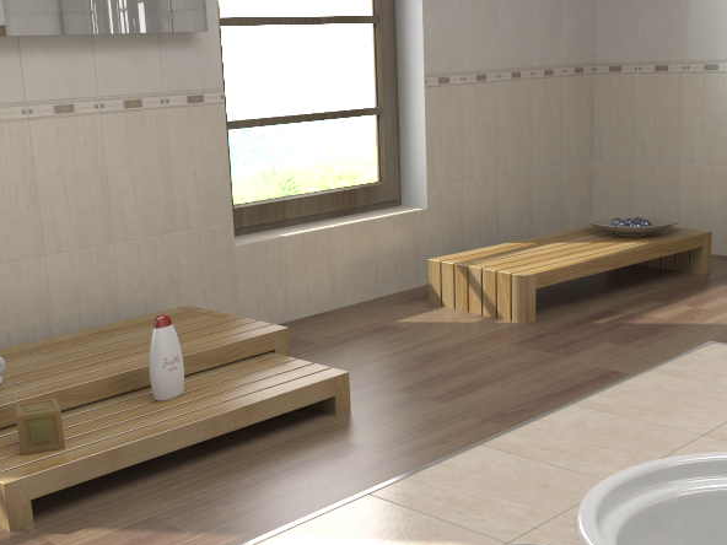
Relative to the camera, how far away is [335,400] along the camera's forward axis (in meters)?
3.71

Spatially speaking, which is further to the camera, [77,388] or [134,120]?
[134,120]

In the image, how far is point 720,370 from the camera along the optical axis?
4047 mm

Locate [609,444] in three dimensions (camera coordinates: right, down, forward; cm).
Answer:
(76, 53, 334)

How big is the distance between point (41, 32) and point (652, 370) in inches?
100

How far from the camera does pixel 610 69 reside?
21.3 feet

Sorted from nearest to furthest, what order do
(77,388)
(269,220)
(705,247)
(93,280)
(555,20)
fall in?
(77,388), (93,280), (269,220), (705,247), (555,20)

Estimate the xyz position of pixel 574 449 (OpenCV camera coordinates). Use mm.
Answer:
(646, 544, 3308)

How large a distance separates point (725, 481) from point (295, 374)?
144cm

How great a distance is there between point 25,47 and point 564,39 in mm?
3357

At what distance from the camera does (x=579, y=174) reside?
21.6ft

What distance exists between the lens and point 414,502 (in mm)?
2967

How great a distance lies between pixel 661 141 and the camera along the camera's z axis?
6.33 meters

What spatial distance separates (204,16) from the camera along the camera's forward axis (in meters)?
4.44

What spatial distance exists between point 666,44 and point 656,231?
126 centimetres

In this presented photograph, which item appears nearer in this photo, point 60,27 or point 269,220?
point 60,27

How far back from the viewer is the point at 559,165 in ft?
21.1

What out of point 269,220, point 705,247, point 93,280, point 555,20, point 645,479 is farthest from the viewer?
point 555,20

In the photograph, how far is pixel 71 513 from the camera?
299 cm

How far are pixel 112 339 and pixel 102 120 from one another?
0.87 metres

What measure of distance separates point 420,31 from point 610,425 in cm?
266

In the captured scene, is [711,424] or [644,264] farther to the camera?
[644,264]

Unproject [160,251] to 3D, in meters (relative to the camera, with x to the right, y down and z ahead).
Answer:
(-0.84, -0.09, 4.51)
